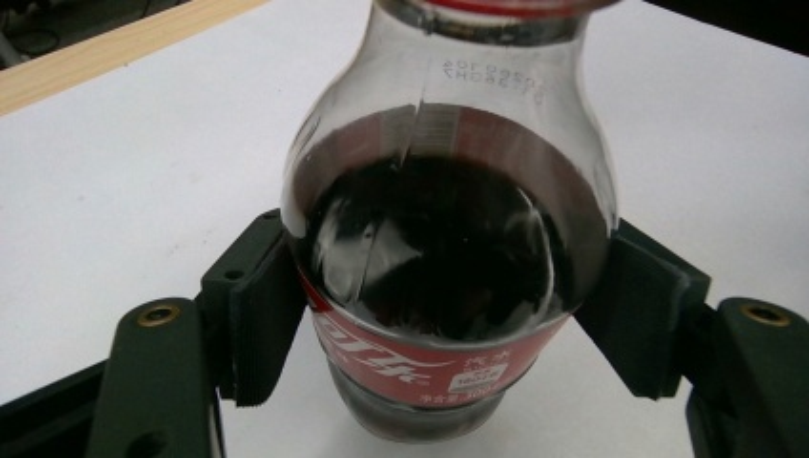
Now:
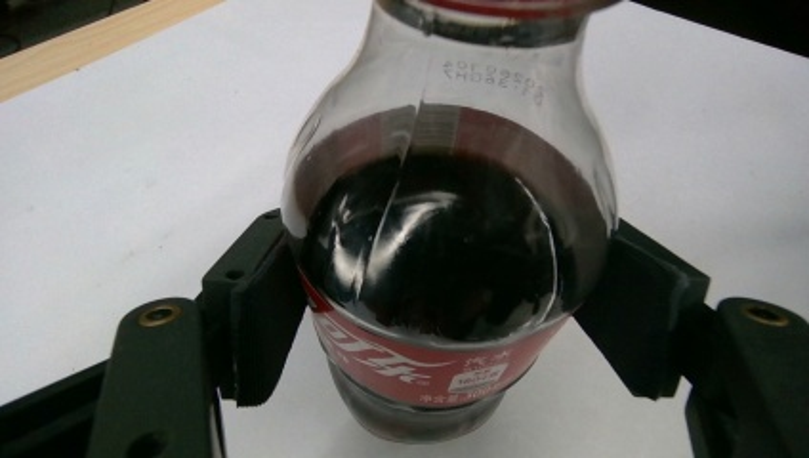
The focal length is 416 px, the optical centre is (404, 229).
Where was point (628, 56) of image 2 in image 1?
[674, 68]
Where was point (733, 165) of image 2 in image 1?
[786, 183]
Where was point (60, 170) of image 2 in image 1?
[108, 162]
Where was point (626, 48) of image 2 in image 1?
[671, 60]
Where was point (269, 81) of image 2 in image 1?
[312, 81]
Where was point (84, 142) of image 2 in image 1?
[132, 135]
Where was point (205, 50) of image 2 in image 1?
[248, 49]
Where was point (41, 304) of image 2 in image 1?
[89, 293]
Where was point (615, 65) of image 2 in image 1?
[660, 77]
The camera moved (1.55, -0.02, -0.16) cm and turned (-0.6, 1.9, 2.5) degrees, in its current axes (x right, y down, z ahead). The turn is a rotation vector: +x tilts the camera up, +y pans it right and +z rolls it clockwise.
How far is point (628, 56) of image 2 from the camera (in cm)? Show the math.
Match in image 1: (674, 68)
Lens distortion: small
Corrected for the turn = (674, 68) rotated by (0.6, -1.9, -2.5) degrees = (649, 55)
Parallax in x = 649 - 628 = 21 px
Pixels from centre = 649 - 404 = 245 px
Depth = (focal length * move right - pixels from centre * move ahead) / parallax = (416 * 1.55 - 245 * (-0.16)) / 21 = (644.8 - (-39.2)) / 21 = 684 / 21 = 32.6 cm
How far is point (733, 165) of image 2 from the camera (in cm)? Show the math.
Match in image 1: (786, 183)
Lens distortion: small
Corrected for the turn = (786, 183) rotated by (0.6, -1.9, -2.5) degrees = (759, 164)
Parallax in x = 759 - 733 = 26 px
Pixels from centre = 759 - 404 = 355 px
Depth = (focal length * move right - pixels from centre * move ahead) / parallax = (416 * 1.55 - 355 * (-0.16)) / 26 = (644.8 - (-56.8)) / 26 = 701.6 / 26 = 27.0 cm
